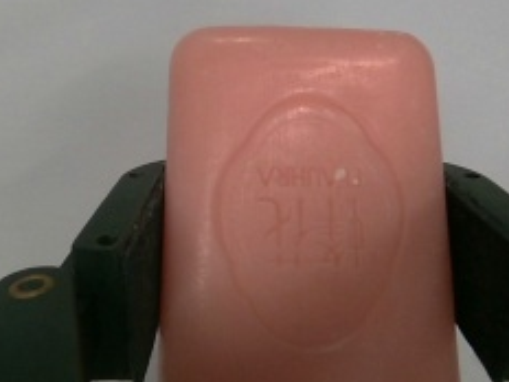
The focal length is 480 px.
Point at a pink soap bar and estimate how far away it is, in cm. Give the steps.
Position in the image: (308, 315)
Edge pixels: (165, 230), (446, 230)
Apparent size = 446 - 165 = 281 px
Physical size: about 4.8 cm
Distance from the camera = focal length * physical size / apparent size = 480 * 4.8 / 281 = 8.2 cm
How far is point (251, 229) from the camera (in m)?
0.078
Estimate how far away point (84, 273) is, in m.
0.067
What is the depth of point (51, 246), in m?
0.142
